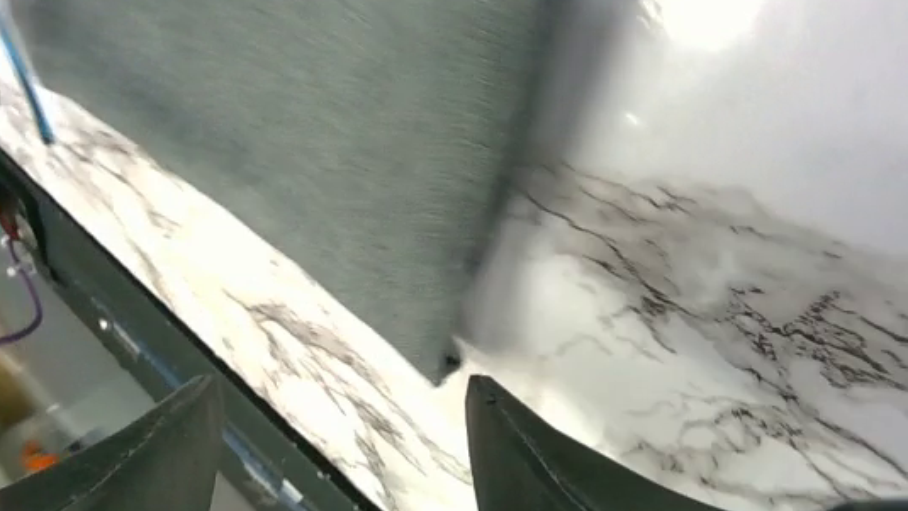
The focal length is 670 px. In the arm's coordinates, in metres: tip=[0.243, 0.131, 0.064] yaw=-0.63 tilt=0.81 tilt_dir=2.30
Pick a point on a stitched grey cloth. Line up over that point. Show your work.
Stitched grey cloth: pixel (325, 55)
Spot straight below the gripper: (500, 275)
Gap right in the picture ≈ -0.059 m
Gap up in the picture ≈ 0.046 m
Picture right, in the arm's axes = (cos(yaw), sin(yaw)) = (cos(-0.63), sin(-0.63)) = (0.808, -0.589)
Picture up, in the arm's axes = (-sin(yaw), cos(yaw)) = (0.589, 0.808)
Move = gap right × picture right + gap up × picture up = -0.059 × (0.808, -0.589) + 0.046 × (0.589, 0.808) = (-0.021, 0.072) m
Goal = tip + move = (0.243, 0.131) + (-0.021, 0.072) = (0.222, 0.203) m
Length of the move = √((-0.021)² + 0.072²) = 0.075 m
Lined up before moving (within 0.02 m)? 0.075 ≥ 0.02, so no
